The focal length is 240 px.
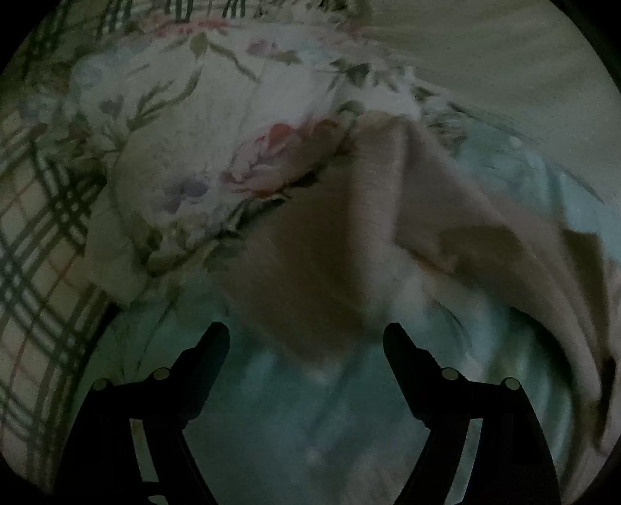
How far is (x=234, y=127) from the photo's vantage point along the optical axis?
144 millimetres

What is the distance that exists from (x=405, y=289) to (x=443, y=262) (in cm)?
3.7

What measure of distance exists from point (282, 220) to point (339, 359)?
4.04 inches

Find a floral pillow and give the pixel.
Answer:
(202, 155)

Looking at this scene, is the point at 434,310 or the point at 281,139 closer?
the point at 434,310

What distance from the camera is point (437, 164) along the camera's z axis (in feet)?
0.44

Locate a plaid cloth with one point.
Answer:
(35,272)

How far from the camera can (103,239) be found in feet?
0.42

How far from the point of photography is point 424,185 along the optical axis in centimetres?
14.0

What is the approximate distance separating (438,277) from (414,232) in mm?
35

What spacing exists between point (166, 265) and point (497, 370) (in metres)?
0.24

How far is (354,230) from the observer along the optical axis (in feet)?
0.41

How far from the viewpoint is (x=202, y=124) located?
13.2 cm

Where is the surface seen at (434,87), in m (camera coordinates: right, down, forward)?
(0.189, -0.258, 0.245)

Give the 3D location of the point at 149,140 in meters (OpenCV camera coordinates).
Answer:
(-0.106, -0.083, 0.121)

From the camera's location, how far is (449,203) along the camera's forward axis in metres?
0.14

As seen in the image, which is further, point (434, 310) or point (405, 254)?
point (405, 254)

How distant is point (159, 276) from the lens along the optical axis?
0.15m
